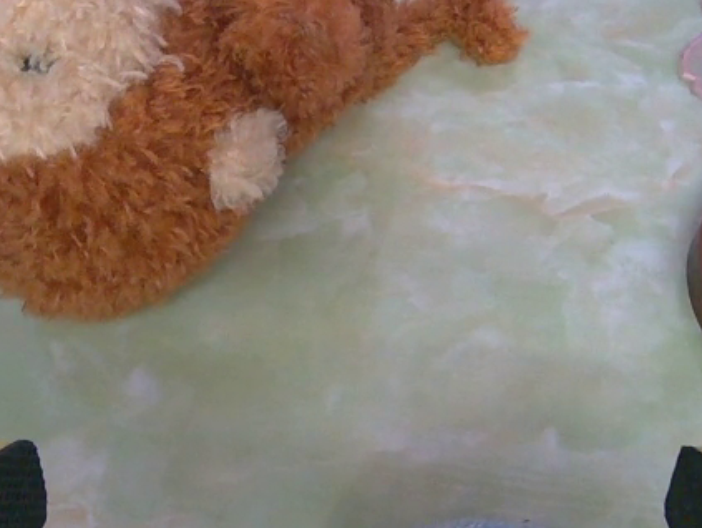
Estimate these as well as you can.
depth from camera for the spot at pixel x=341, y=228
about 9 inches
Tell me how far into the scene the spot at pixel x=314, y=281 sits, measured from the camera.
about 8 inches
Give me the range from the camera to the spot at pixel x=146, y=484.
about 7 inches
